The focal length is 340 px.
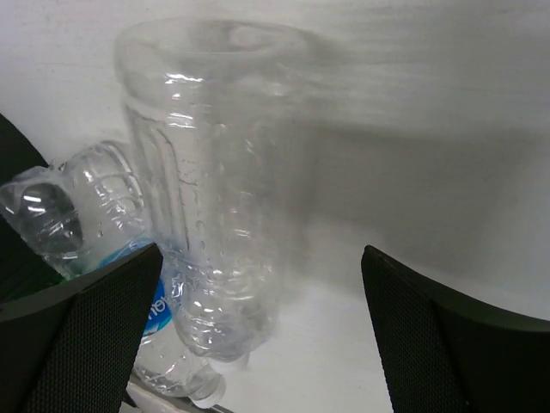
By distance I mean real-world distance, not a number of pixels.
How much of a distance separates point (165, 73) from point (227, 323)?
0.513 feet

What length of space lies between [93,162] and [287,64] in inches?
5.93

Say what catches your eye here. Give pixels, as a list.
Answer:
- labelled bottle [90,206]
- clear bottle [216,181]

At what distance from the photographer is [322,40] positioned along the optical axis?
126 mm

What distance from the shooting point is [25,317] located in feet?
0.226

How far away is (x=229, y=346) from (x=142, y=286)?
0.418 ft

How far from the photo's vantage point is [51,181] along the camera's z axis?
20.5 cm

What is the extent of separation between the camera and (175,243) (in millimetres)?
208

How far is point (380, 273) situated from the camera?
12.3 centimetres

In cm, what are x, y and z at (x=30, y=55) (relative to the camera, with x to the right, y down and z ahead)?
(-14.5, -9.3, 19.7)

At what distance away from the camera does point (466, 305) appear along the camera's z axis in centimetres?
8.2

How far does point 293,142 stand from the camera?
156 mm

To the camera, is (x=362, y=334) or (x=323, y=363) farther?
(x=323, y=363)

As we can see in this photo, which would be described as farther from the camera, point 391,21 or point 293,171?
point 293,171

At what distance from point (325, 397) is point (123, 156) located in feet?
0.829

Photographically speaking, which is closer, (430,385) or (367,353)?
(430,385)

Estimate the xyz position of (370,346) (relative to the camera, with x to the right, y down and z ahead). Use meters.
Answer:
(0.063, 0.088, 0.220)

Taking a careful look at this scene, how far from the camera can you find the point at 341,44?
12.4cm
